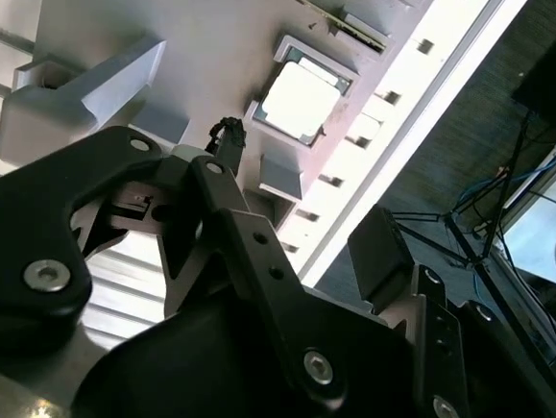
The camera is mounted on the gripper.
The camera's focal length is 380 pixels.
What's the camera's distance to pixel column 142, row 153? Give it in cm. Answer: 10.4
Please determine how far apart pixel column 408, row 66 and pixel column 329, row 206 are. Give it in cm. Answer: 12.7
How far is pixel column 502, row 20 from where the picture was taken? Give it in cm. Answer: 24.9
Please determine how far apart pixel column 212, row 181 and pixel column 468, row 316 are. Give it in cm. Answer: 8.5
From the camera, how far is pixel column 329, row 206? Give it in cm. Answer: 33.2
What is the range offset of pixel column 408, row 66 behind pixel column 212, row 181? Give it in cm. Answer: 15.7
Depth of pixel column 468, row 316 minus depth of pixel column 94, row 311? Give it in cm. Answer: -28.8
